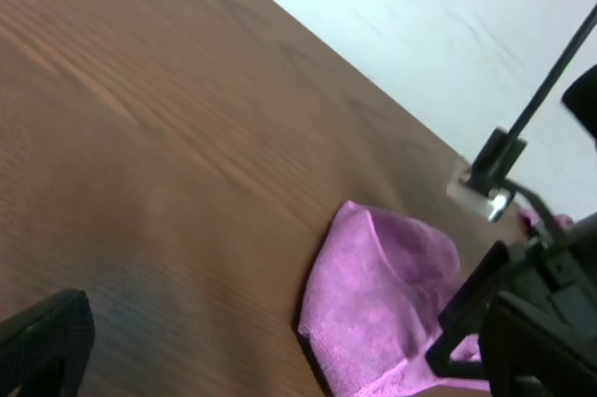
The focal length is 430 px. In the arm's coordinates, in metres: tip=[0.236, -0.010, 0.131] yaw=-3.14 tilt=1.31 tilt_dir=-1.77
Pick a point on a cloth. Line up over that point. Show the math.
Cloth: pixel (384, 286)
Where the gripper would land: below the picture
Gap right in the picture ~ 0.177 m
Gap up in the picture ~ 0.115 m
Picture right, in the arm's axes = (cos(yaw), sin(yaw)) = (cos(-3.14), sin(-3.14)) = (-1.000, -0.002)
Picture up, in the arm's axes = (-sin(yaw), cos(yaw)) = (0.002, -1.000)
Move = gap right * picture right + gap up * picture up = 0.177 * (-1.000, -0.002) + 0.115 * (0.002, -1.000) = (-0.177, -0.115) m
New position = tip + move = (0.236, -0.010) + (-0.177, -0.115) = (0.059, -0.125) m
Distance to move = sqrt((-0.177)**2 + (-0.115)**2) = 0.211 m
Lined up to begin with (within 0.02 m)? 0.211 >= 0.02, so no
